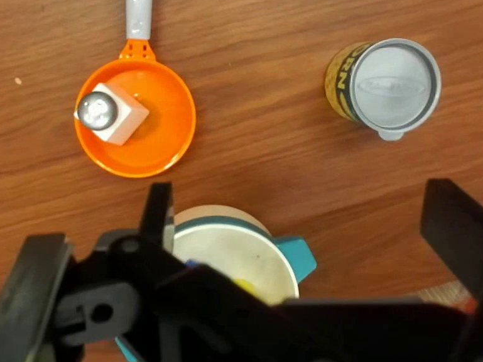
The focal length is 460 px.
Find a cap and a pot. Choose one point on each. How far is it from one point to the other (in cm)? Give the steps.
Cap: pixel (97, 111), depth ≈ 29.2 cm
Pot: pixel (164, 123), depth ≈ 36.5 cm
Difference across the image ≈ 3.4 cm
Depth difference = 36.5 - 29.2 = 7.3 cm
Straight-line distance = sqrt(difference across the image^2 + depth difference^2) = sqrt(3.4^2 + 7.3^2) = 8.1 cm
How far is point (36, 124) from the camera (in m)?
0.369
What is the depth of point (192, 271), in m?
0.097
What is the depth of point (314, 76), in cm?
37.2
